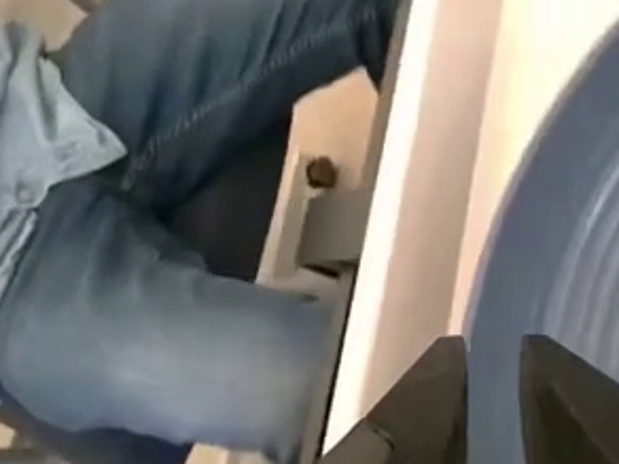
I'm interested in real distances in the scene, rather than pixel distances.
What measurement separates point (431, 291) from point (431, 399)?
0.126 meters

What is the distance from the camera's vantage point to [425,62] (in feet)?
0.699

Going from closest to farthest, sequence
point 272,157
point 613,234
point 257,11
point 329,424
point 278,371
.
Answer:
point 613,234 → point 329,424 → point 278,371 → point 257,11 → point 272,157

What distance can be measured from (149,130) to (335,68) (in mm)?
196

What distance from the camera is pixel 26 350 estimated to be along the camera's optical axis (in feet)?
2.108

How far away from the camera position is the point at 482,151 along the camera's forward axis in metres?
0.211

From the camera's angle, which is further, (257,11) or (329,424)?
(257,11)

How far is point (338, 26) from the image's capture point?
688 mm

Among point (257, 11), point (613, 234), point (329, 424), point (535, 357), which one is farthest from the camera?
point (257, 11)

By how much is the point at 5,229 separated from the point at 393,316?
0.546 metres

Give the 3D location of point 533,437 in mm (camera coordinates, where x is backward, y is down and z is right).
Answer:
(-90, 28, 31)

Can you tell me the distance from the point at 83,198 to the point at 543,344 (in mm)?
632

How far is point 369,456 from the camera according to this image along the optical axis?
66mm

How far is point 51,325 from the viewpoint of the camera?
635 millimetres

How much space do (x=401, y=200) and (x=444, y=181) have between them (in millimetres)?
16

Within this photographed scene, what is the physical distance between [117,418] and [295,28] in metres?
0.398

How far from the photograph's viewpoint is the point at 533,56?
20.8 centimetres

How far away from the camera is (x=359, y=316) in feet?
0.650

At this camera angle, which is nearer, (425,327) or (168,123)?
(425,327)

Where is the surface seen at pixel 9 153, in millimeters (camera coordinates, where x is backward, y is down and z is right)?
(-654, -68, -258)

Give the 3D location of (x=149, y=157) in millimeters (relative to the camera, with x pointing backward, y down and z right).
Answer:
(-713, -72, -153)

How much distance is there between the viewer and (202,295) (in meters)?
0.613

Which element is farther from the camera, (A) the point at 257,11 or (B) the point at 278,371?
(A) the point at 257,11
